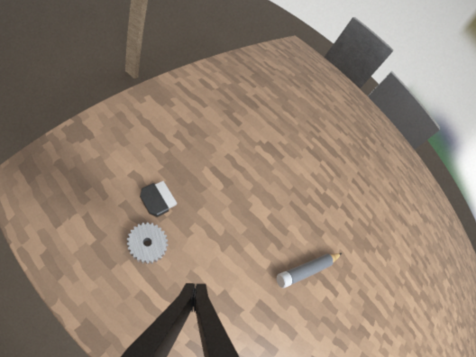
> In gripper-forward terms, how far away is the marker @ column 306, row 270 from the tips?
11.9 centimetres
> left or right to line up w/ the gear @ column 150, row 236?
left
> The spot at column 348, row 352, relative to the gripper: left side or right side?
right
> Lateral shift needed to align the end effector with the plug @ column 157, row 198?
5.1 centimetres left
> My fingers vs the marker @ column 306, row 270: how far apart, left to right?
12.7 centimetres right
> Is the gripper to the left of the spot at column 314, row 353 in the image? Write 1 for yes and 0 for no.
1
